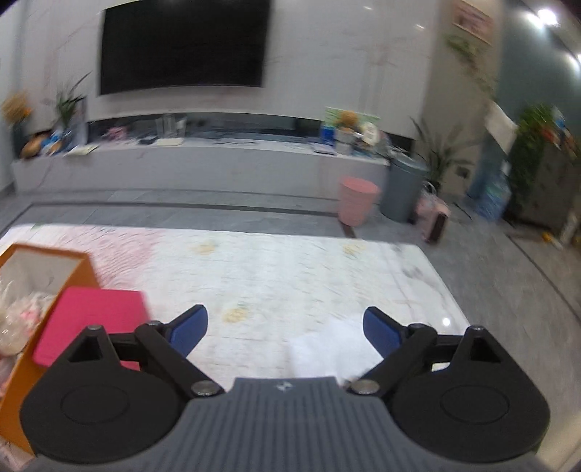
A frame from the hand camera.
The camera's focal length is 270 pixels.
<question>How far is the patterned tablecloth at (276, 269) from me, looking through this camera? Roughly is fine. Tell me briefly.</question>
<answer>Approximately 50 cm.</answer>
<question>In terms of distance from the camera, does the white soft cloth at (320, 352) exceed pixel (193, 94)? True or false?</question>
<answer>False</answer>
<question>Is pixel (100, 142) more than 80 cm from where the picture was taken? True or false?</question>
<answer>True</answer>
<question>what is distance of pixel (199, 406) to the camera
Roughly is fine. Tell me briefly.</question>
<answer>Around 5 cm.</answer>
